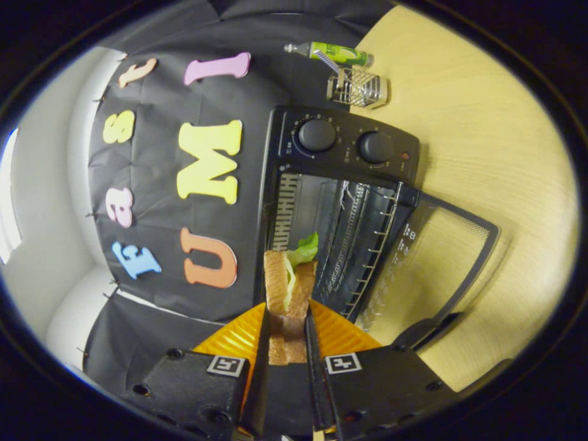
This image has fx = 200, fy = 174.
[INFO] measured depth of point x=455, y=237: 5.9 in
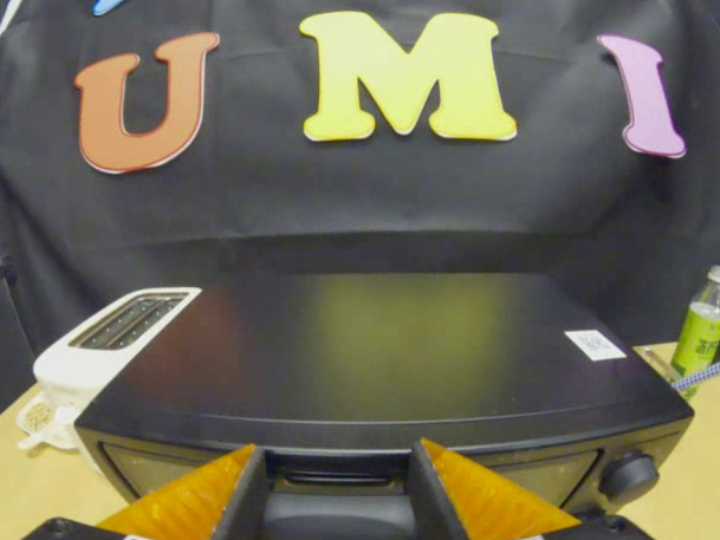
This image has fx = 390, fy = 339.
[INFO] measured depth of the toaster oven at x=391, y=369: 7.6 in
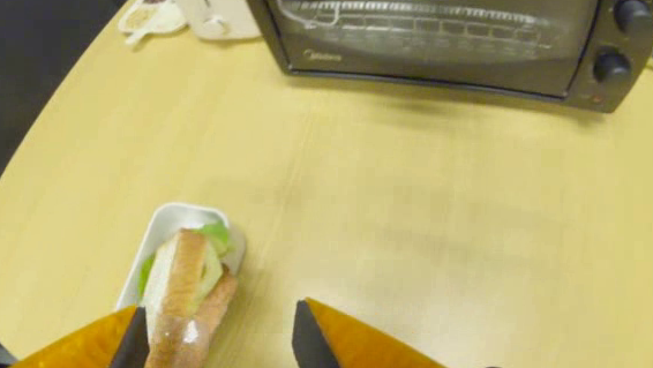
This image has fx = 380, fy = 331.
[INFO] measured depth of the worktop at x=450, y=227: 11.1 in
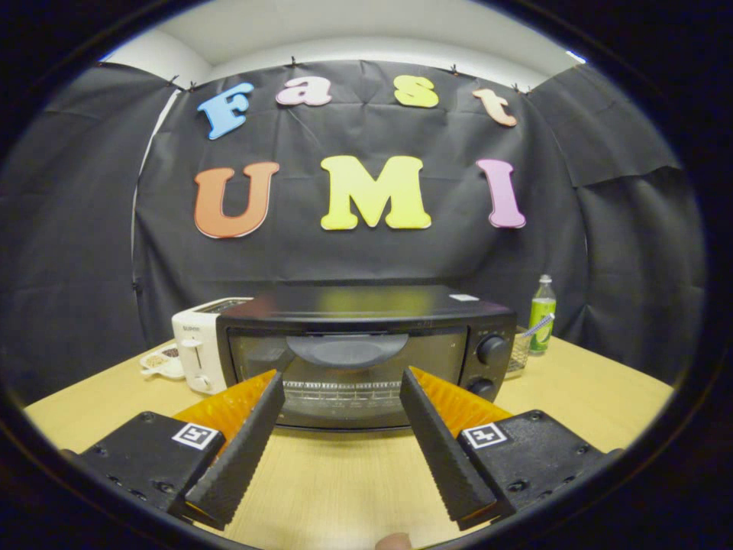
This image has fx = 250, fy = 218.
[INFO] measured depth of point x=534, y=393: 11.9 in
